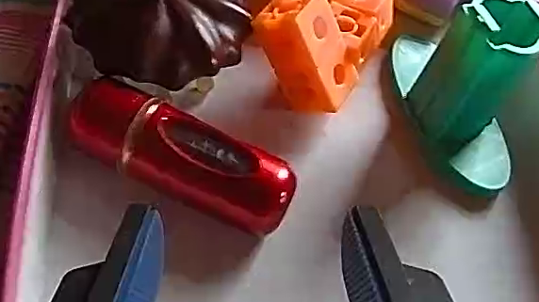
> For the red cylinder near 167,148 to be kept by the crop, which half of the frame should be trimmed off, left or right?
Right
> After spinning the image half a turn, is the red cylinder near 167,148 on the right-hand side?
Yes
